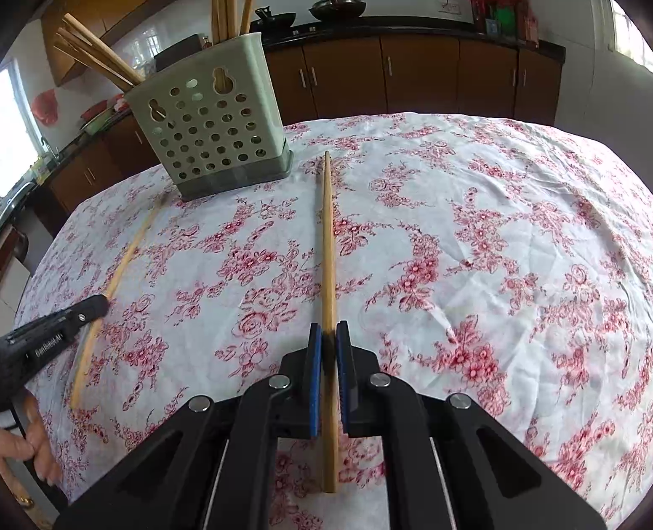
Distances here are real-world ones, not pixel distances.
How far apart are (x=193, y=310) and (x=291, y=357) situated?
0.313ft

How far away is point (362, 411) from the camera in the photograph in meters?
0.069

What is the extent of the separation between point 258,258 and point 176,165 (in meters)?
0.151

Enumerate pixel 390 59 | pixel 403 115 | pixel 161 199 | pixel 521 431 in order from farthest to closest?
pixel 390 59
pixel 403 115
pixel 161 199
pixel 521 431

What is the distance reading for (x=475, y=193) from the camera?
0.606 feet

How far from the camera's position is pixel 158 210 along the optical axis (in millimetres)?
256

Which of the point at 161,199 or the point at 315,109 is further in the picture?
the point at 315,109

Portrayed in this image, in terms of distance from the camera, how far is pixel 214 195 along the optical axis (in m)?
0.246

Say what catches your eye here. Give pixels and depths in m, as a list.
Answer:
- red-flowered white tablecloth (477, 253): 0.146 m
- perforated grey-green plastic utensil holder (212, 131): 0.194 m

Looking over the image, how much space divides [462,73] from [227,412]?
1.544 meters

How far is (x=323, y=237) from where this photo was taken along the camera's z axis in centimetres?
17.7

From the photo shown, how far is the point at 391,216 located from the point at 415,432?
150mm

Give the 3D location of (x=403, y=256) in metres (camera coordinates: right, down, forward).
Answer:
(0.047, -0.005, 0.156)

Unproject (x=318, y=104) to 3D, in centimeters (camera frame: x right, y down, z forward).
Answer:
(-4.6, -83.6, 117.0)

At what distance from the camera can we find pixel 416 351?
117 millimetres

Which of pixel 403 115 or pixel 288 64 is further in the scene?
pixel 288 64

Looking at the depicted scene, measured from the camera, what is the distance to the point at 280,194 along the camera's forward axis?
0.221 metres

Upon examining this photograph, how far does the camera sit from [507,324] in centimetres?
11.3
